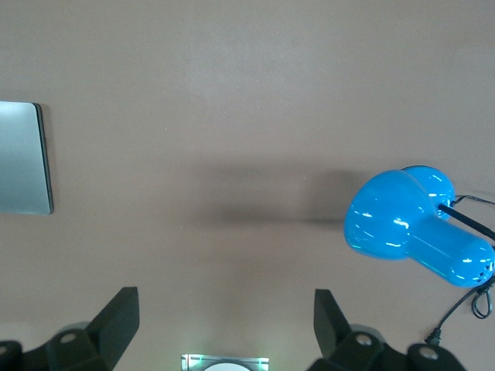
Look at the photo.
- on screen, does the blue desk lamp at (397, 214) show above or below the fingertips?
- above
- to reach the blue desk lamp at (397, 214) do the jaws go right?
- yep
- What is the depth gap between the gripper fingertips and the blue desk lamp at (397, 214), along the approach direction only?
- 15.1 centimetres
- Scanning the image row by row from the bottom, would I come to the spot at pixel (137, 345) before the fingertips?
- yep
